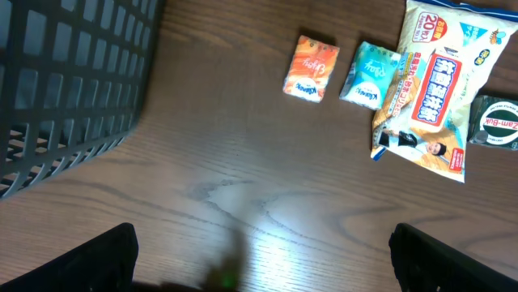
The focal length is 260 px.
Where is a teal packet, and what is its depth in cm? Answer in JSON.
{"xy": [376, 61], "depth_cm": 32.6}
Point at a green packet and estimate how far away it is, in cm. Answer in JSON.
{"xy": [494, 128], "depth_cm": 33.8}
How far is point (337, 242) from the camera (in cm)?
39.2
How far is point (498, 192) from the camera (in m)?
0.372
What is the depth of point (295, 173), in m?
0.382
